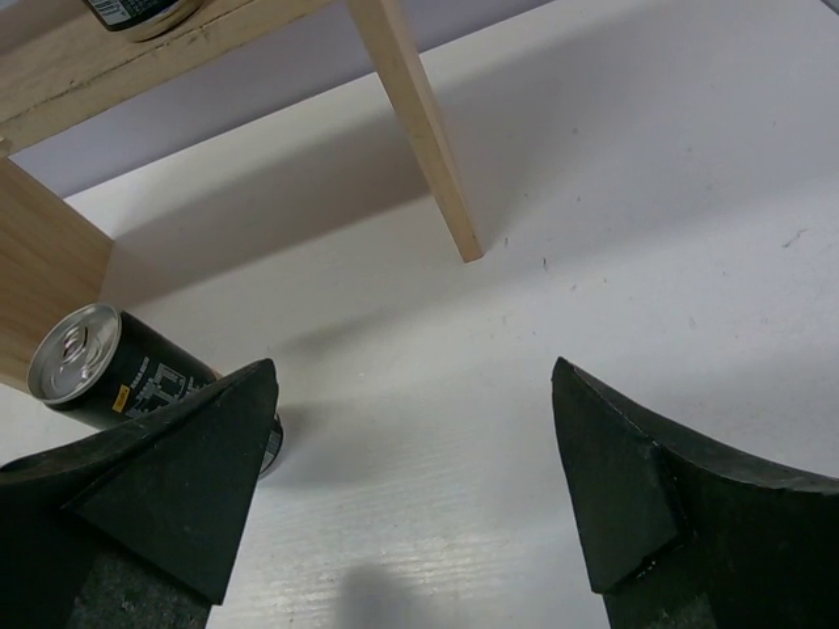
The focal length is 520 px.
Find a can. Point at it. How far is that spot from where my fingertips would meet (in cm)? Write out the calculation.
Where the fingertips would meet: at (411, 376), depth ≈ 14.9 cm
Can: at (102, 370), depth ≈ 23.4 cm
Ahead = object depth - fingertip depth = 23.4 - 14.9 = 8.5 cm
Right of the fingertips ≈ -14.5 cm
Down from the fingertips ≈ 0.8 cm
Distance = sqrt(ahead^2 + right^2 + down^2) = sqrt(8.5^2 + (-14.5)^2 + 0.8^2) = 16.8 cm
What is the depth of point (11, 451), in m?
0.44
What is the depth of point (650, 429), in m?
0.09
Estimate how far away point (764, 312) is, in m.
0.29
